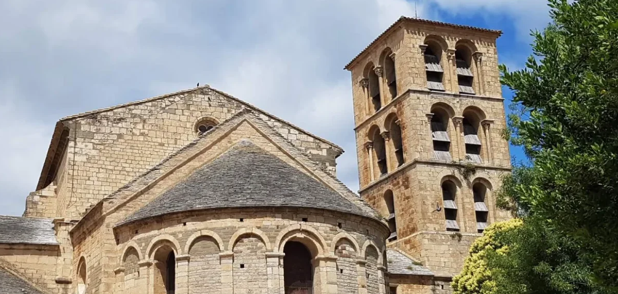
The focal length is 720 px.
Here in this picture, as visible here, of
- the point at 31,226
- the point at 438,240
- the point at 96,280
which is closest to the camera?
the point at 96,280

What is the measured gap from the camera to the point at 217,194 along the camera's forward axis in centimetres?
1804

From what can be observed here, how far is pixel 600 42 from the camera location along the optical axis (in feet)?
29.5

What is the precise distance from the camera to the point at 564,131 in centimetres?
1008

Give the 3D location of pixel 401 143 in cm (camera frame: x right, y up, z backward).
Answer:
(439, 14, -3504)

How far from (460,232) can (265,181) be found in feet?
50.4

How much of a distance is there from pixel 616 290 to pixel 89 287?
14.1 m

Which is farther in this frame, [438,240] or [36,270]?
[438,240]

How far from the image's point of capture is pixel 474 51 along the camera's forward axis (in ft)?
121

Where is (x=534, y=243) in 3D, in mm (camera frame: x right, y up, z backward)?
(5928, -2582, -19712)

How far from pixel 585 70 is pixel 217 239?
996cm

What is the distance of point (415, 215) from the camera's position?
31.7 meters

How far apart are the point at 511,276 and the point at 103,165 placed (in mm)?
12763

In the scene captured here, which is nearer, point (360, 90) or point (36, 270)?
point (36, 270)

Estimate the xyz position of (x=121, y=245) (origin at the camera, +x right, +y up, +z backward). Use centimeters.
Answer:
(-494, -259, -1852)

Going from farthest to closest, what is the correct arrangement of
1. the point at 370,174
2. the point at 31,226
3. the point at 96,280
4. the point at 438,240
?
the point at 370,174 > the point at 438,240 > the point at 31,226 > the point at 96,280

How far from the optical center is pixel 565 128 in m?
10.1

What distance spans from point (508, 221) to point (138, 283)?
1753 centimetres

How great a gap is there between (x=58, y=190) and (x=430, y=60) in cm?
1981

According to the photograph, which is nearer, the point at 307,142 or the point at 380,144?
the point at 307,142

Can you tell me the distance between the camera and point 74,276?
21.2 metres

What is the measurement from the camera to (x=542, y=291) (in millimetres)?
19797

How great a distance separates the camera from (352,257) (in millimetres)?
18307
